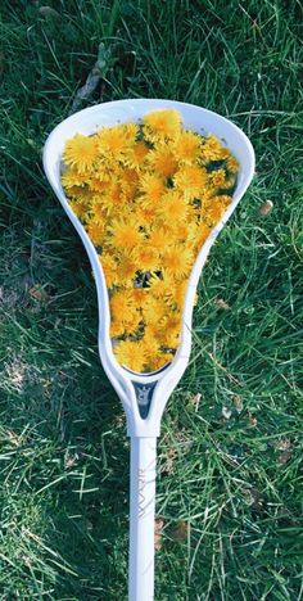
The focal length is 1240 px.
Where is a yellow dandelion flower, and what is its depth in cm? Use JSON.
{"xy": [81, 152], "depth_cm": 101.1}
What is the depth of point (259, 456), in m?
1.042
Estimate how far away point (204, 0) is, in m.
1.064
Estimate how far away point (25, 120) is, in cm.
109.0
